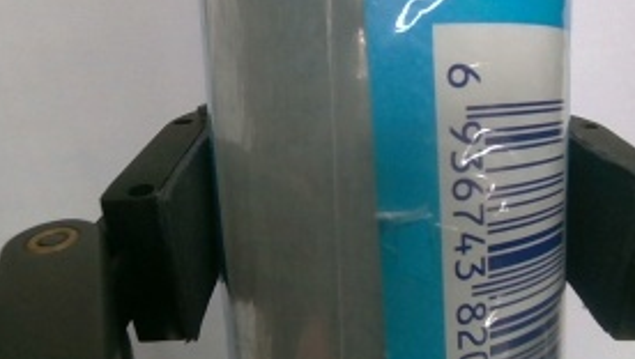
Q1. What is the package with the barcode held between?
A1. Two black gripper fingers

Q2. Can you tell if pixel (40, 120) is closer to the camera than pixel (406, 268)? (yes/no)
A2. No

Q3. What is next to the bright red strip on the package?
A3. The strip on the package is blue, not red, and it is next to a grey area and a white label.

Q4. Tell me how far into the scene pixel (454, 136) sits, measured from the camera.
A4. About 69 mm

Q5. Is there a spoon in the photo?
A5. No, there isn't

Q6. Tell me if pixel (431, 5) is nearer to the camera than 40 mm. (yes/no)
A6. No

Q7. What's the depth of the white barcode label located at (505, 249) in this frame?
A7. About 72 mm

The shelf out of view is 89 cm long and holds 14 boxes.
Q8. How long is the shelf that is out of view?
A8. The shelf is 89 cm long.

